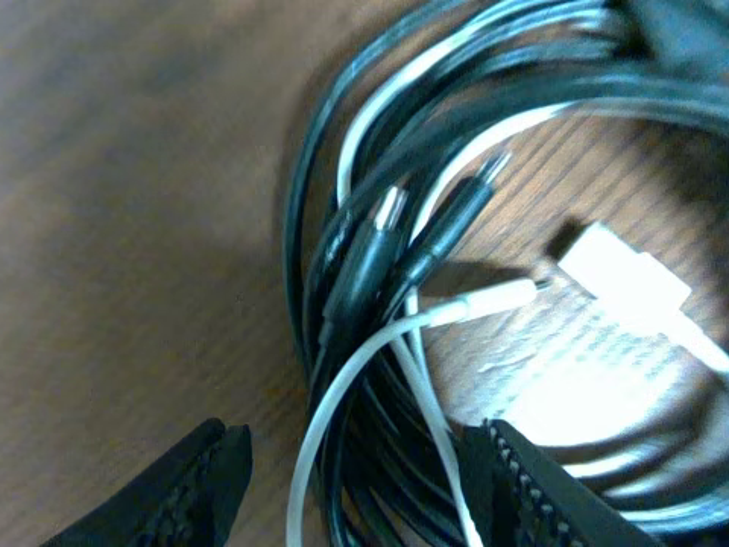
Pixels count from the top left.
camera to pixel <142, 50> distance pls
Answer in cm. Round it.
13 centimetres
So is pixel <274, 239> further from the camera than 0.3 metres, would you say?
no
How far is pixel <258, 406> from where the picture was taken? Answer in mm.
119 millimetres
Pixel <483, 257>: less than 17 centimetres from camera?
yes
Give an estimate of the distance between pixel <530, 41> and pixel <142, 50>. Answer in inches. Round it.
4 inches
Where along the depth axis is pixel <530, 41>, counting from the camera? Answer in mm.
120 millimetres
